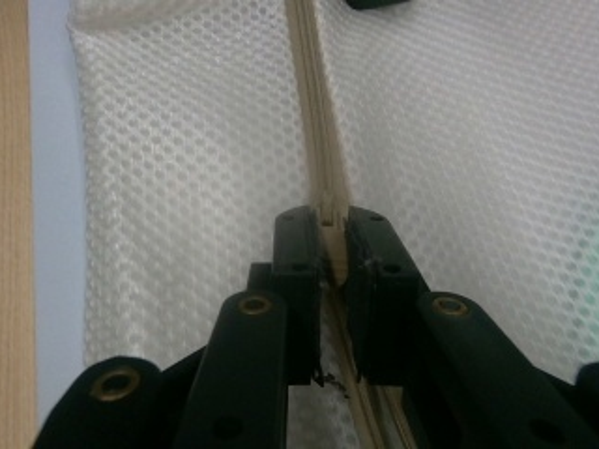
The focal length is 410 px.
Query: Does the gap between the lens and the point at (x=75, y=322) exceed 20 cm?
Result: No
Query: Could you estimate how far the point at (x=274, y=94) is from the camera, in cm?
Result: Approximately 13.4 cm
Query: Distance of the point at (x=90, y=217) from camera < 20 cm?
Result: Yes
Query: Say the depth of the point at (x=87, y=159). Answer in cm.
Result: Approximately 12.3 cm
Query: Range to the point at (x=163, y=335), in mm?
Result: Approximately 95 mm
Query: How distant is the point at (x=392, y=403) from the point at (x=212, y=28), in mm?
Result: Approximately 128 mm
